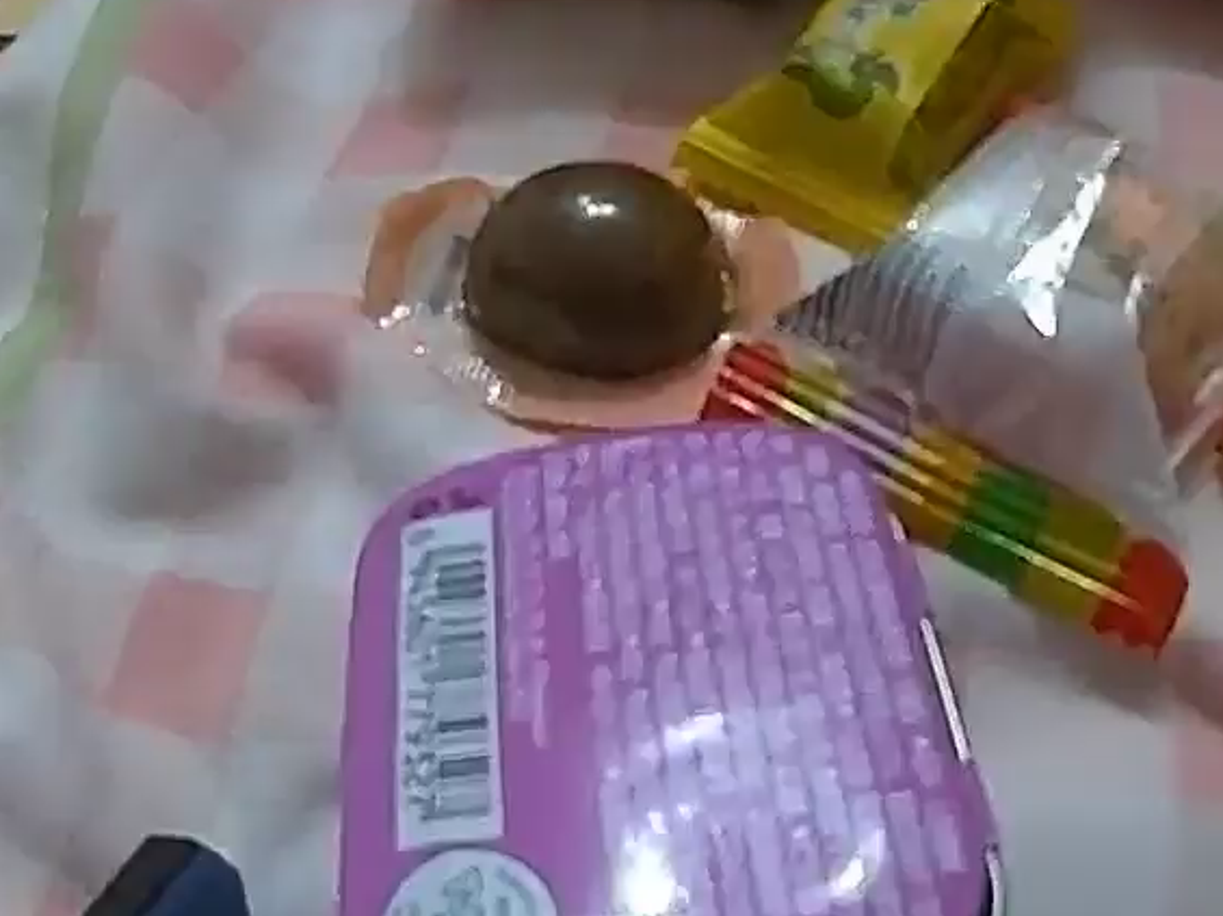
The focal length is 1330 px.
How broad is the brown chocolate ball at x=596, y=263? Reply in plain English.
The brown chocolate ball at x=596, y=263 is approximately 3 cm in width.
what's the real distance the brown chocolate ball at x=596, y=263 to the purple tin at x=667, y=839
Reply in plain English.
The Euclidean distance from the brown chocolate ball at x=596, y=263 to the purple tin at x=667, y=839 measures 6 cm.
